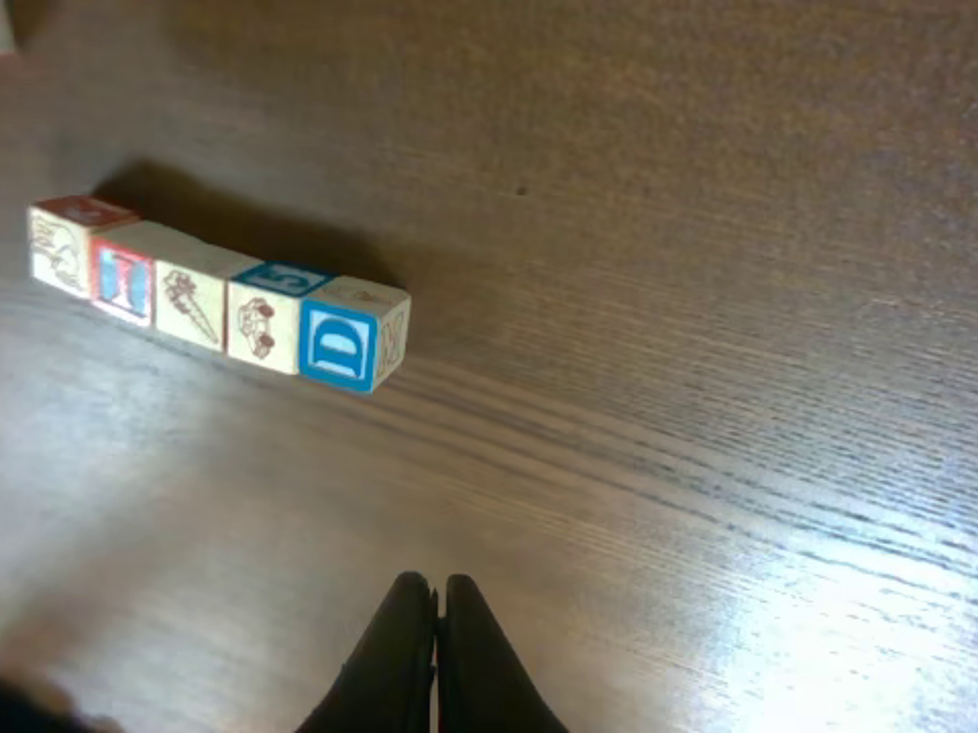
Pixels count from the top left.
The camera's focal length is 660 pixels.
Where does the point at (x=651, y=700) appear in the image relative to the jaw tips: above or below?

below

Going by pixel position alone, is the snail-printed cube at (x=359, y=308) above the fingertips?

yes

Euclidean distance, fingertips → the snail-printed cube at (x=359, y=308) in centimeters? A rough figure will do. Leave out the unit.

14

